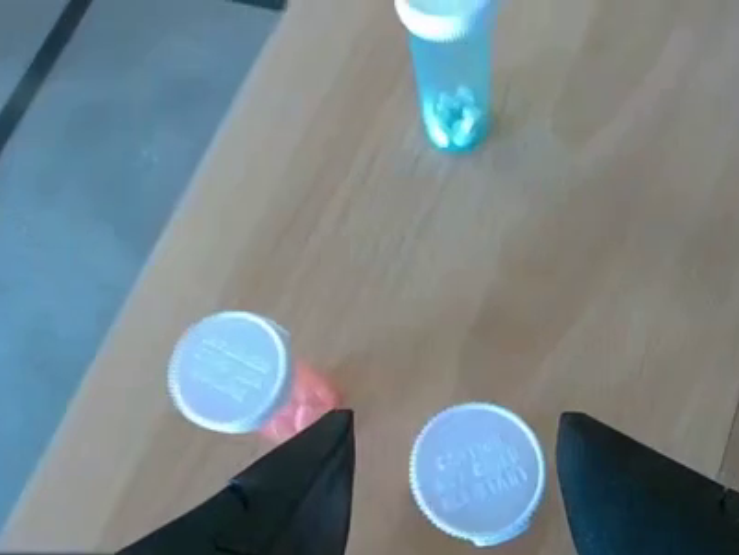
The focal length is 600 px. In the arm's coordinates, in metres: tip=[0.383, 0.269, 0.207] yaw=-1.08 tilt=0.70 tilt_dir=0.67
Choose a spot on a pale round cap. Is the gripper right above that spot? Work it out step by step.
Pale round cap: at (476, 461)
Where the gripper would land: (471, 447)
Error right in the picture ≈ 0.001 m
Error up in the picture ≈ -0.003 m
Picture right, in the arm's axes = (cos(yaw), sin(yaw)) = (cos(-1.08), sin(-1.08)) = (0.471, -0.882)
Picture up, in the arm's axes = (-sin(yaw), cos(yaw)) = (0.882, 0.471)
Move = error right × picture right + error up × picture up = 0.001 × (0.471, -0.882) + (-0.003) × (0.882, 0.471) = (-0.002, -0.002) m
Goal = tip + move = (0.383, 0.269) + (-0.002, -0.002) = (0.381, 0.267) m
Distance to move = √((-0.002)² + (-0.002)²) = 0.003 m
Lined up (within 0.02 m)? 0.003 < 0.02, so yes
